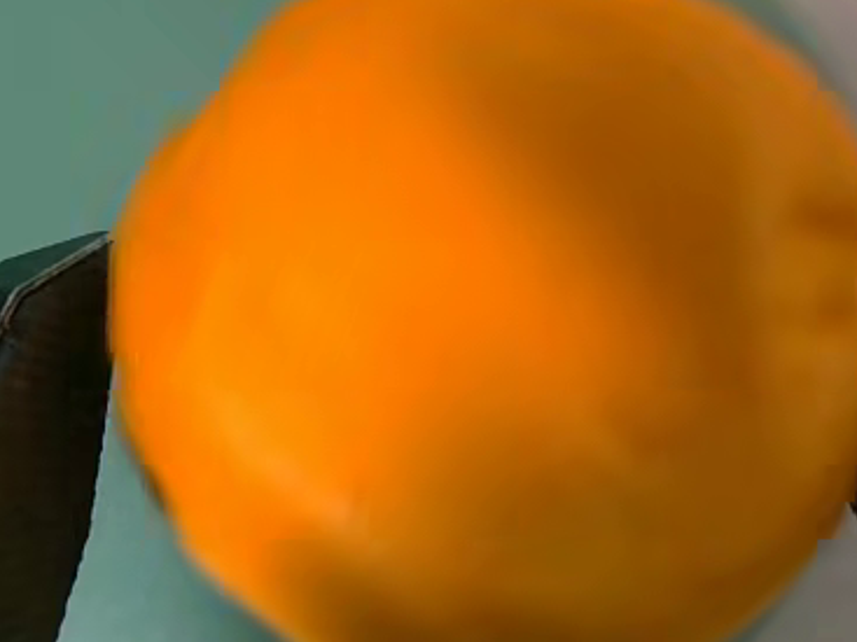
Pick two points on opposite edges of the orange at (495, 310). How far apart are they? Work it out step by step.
Actual span ~ 5.8 cm
Edge pixels: (226, 78), (798, 572)
Span in the image = sqrt((798 - 226)**2 + (572 - 78)**2) = 756 px
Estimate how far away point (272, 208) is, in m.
0.066
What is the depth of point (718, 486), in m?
0.062
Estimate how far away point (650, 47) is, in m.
0.070
